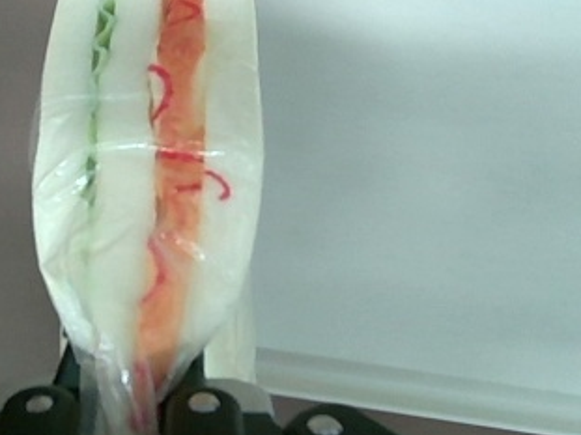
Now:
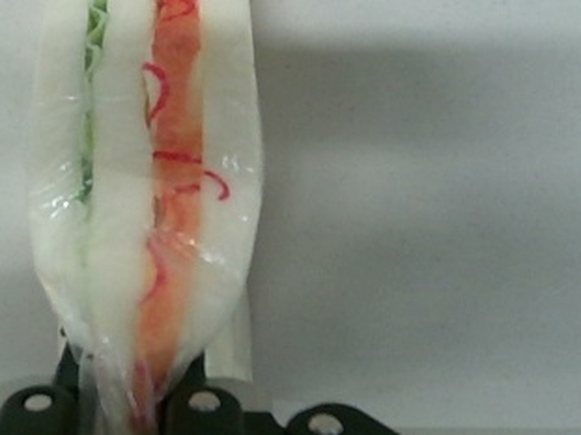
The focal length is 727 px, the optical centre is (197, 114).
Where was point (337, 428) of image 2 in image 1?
on the gripper
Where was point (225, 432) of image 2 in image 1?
on the gripper
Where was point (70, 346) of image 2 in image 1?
on the gripper
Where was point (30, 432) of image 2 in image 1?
on the gripper
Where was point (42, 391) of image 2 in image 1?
on the gripper
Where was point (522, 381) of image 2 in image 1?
out of view
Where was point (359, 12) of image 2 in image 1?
out of view
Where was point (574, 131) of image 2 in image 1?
out of view
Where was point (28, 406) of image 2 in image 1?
on the gripper
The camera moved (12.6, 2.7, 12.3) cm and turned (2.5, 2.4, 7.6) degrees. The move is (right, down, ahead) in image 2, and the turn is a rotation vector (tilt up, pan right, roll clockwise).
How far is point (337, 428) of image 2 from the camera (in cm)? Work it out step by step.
Same point in image 1: it moves with the camera, so can't triangulate
Depth ≈ 10.8 cm
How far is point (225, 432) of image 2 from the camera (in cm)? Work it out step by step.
Same point in image 1: it moves with the camera, so can't triangulate
Depth ≈ 11.0 cm
